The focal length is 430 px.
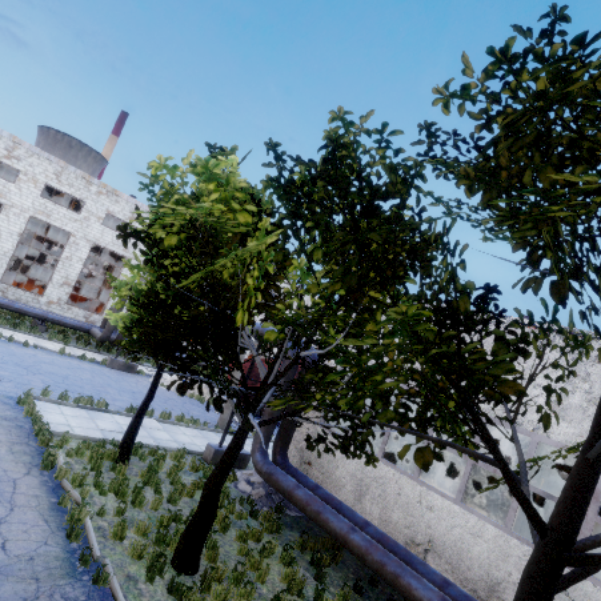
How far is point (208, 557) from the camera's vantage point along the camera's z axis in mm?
9288

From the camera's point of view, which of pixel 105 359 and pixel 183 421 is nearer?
pixel 183 421

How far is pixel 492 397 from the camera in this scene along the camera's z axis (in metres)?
5.93

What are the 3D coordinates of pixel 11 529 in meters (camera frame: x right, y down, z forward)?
(-5.35, 4.23, 7.71)

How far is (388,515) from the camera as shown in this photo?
12.6 metres

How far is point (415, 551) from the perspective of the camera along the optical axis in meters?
11.8

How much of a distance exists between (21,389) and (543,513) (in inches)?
1335

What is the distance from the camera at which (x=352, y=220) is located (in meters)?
5.10

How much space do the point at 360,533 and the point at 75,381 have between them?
14.4 m

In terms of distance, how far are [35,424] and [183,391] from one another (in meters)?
6.83

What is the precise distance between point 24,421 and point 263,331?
8.08 metres

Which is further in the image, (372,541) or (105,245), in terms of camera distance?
(105,245)

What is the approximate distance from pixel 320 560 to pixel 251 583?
10.3 ft

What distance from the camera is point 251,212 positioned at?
30.7 ft

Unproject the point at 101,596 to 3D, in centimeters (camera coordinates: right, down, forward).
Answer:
(-332, 493, 704)

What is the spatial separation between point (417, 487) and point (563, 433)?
4066 millimetres

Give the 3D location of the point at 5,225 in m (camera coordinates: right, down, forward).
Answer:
(-20.19, -5.12, 28.33)

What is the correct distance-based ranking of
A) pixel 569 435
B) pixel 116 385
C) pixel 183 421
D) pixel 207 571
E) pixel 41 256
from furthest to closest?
pixel 41 256 > pixel 116 385 > pixel 183 421 > pixel 569 435 > pixel 207 571

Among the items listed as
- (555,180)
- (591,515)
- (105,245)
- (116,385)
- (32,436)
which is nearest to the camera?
(555,180)

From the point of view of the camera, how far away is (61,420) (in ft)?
45.4

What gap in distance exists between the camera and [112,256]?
4967 centimetres

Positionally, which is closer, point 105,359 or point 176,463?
point 176,463

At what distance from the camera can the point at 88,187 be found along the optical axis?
3127 cm
